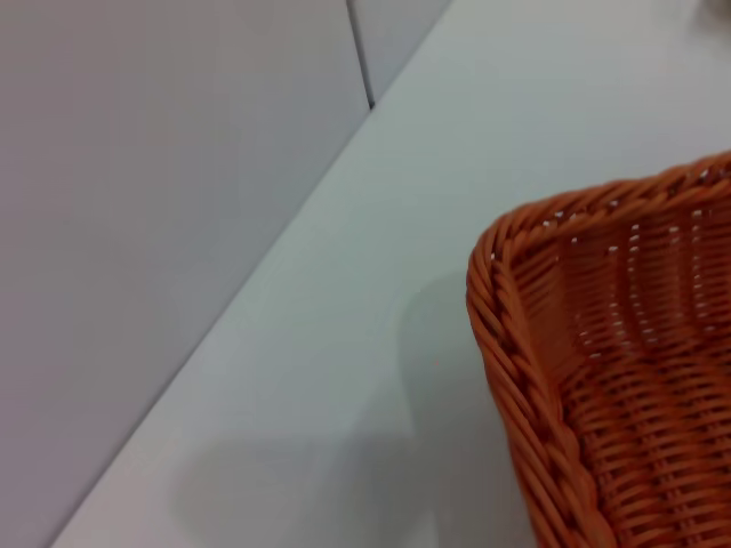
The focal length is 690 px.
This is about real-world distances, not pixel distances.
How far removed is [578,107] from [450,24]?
101 millimetres

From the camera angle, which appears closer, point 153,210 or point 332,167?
point 153,210

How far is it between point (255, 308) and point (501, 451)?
14.1cm

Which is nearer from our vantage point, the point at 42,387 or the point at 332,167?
the point at 42,387

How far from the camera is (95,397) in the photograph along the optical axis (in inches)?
11.87

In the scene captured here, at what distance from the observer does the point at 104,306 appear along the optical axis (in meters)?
0.281

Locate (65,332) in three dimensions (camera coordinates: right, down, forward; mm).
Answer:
(-112, 21, 269)

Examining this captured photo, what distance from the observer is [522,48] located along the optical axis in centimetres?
40.8

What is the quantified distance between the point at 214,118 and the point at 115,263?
0.071 meters

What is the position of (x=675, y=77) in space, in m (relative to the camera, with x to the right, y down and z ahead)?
(0.171, -0.108, 0.379)

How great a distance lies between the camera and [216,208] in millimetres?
316

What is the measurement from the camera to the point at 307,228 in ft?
1.226

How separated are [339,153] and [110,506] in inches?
8.48

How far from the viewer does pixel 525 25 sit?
1.367ft

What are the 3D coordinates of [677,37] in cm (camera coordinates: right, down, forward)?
(18.0, -13.6, 39.6)

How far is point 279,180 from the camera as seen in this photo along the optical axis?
0.352 metres

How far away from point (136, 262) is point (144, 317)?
0.104 ft

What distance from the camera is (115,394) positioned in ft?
1.024

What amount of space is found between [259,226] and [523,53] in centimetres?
18.7

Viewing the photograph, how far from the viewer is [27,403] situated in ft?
0.880
